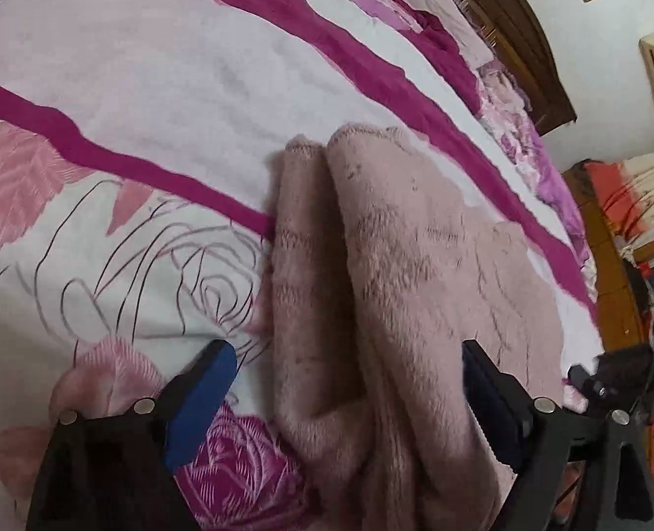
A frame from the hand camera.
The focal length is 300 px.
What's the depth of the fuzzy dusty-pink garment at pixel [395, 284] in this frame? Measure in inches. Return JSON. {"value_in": 3.7}
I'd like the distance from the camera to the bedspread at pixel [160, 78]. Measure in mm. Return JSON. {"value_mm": 111}
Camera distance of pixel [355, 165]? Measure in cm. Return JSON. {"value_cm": 11.6}
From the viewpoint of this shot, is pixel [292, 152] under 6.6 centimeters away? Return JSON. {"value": false}
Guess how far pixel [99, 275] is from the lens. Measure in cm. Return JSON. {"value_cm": 7.4}
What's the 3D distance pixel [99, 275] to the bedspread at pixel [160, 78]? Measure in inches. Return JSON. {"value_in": 4.0}
